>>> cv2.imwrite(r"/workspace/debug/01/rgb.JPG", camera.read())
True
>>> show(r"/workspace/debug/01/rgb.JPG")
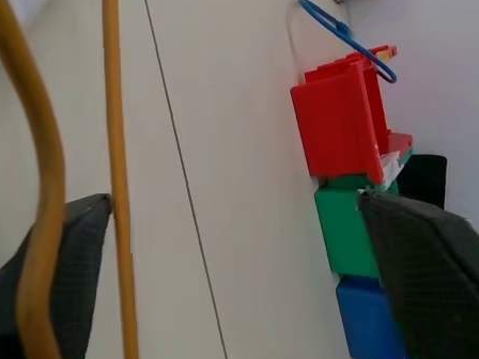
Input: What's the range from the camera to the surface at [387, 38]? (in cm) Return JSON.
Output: {"estimate_cm": 60.1}
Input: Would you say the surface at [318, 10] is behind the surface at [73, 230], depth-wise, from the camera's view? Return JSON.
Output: {"estimate": true}
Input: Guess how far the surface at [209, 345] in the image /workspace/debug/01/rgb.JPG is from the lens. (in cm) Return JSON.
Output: {"estimate_cm": 31.9}
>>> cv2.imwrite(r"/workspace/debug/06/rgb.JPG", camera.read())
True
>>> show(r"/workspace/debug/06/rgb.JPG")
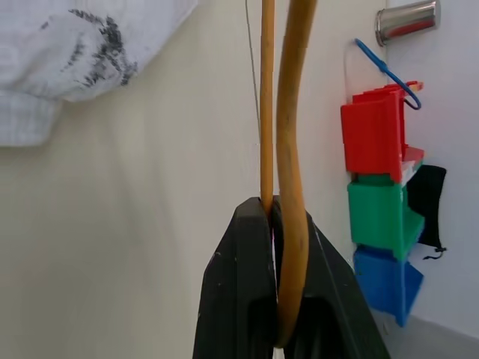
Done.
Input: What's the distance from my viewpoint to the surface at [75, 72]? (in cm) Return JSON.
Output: {"estimate_cm": 12.7}
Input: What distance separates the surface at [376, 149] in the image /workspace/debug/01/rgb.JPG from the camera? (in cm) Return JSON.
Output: {"estimate_cm": 44.4}
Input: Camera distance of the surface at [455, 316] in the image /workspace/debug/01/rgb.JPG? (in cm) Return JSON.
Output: {"estimate_cm": 7.1}
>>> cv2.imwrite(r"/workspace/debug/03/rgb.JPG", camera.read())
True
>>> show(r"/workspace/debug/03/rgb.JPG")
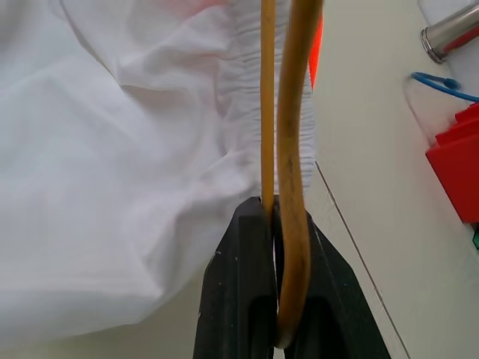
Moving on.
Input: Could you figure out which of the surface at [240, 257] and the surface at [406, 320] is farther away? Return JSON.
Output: {"estimate": "surface at [406, 320]"}
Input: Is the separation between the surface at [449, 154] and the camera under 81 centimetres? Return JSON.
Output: {"estimate": true}
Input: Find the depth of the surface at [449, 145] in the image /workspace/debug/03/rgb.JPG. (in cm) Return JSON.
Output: {"estimate_cm": 33.8}
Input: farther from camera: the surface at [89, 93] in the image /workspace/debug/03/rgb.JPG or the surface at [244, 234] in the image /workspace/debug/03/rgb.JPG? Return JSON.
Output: {"estimate": "surface at [89, 93] in the image /workspace/debug/03/rgb.JPG"}
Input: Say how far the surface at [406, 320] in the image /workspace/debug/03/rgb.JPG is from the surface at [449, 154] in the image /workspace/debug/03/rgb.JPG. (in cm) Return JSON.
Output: {"estimate_cm": 20.6}
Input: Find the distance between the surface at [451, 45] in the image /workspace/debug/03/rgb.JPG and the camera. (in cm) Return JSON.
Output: {"estimate_cm": 43.2}
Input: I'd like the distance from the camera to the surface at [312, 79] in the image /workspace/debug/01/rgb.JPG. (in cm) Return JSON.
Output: {"estimate_cm": 46.9}
